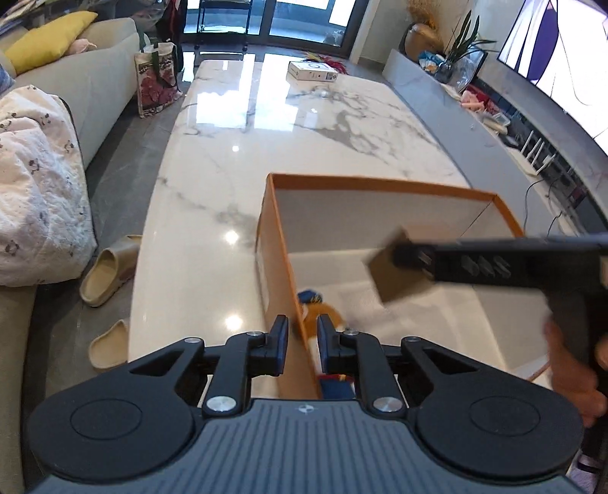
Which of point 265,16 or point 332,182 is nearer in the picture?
point 332,182

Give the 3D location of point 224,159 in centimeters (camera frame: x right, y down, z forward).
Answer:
(-11.8, -13.5, 38.4)

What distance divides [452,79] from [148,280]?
82.77 inches

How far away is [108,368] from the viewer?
0.476 metres

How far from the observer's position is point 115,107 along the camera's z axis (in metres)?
0.777

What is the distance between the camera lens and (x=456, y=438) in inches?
1.70

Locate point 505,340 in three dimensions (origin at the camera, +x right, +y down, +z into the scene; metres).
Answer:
(0.260, 0.113, 0.289)

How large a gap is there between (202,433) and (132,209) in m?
0.898

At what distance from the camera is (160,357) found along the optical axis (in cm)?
7.8

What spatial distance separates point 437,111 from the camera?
1.524 metres

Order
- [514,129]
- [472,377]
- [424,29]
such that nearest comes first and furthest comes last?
[472,377] < [514,129] < [424,29]

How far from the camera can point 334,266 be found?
12.41 inches

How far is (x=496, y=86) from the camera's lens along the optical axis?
4.128 ft

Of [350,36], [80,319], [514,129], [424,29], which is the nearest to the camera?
[80,319]

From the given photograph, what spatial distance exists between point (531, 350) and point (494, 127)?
1.446 meters

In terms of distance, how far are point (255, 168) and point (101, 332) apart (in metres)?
0.544

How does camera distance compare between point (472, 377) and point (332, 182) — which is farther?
point (332, 182)

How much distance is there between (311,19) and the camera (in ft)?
6.472

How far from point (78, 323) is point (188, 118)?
0.557m

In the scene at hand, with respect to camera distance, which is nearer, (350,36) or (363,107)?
(363,107)

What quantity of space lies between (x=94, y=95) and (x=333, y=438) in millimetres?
1031

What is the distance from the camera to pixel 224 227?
317mm

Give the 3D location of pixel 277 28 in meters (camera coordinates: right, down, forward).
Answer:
(-0.258, -2.067, 1.996)
